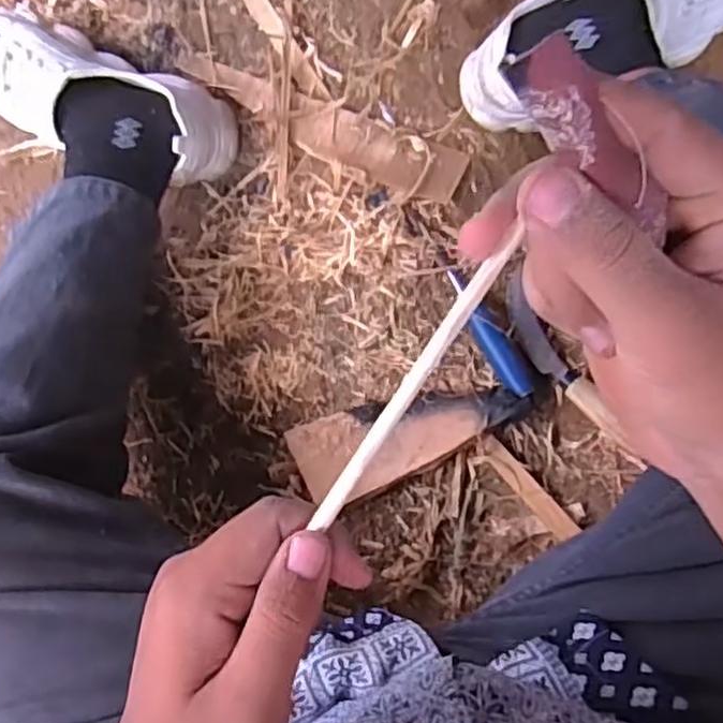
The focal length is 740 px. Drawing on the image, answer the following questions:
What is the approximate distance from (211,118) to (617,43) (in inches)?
14.57

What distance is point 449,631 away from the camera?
0.492 metres

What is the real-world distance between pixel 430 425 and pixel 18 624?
366 millimetres

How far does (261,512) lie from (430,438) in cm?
39.9

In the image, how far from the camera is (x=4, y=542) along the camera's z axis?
1.566 ft

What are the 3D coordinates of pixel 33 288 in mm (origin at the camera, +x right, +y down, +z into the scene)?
(-264, -59, 586)

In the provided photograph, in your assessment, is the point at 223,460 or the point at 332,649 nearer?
the point at 332,649

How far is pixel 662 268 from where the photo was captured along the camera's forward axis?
0.714 ft

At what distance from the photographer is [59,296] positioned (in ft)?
1.910

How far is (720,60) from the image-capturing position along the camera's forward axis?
73.3 centimetres

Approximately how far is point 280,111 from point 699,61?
408 millimetres

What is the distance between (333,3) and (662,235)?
654 mm

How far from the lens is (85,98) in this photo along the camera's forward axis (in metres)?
0.684

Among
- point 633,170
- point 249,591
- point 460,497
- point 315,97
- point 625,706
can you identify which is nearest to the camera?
point 633,170

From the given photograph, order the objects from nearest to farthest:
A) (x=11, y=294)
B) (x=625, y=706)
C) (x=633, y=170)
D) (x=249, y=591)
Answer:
(x=633, y=170) → (x=249, y=591) → (x=625, y=706) → (x=11, y=294)

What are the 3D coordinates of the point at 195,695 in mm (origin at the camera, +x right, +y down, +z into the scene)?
(-57, 114, 244)

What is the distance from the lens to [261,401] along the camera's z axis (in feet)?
2.301

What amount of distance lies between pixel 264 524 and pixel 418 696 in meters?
0.146

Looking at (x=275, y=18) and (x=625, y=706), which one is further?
(x=275, y=18)

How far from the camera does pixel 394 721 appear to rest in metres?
0.341

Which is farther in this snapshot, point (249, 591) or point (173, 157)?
point (173, 157)

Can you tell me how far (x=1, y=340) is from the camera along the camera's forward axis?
0.555 metres

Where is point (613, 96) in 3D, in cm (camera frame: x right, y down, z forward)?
(7.1, -7.5, 21.7)
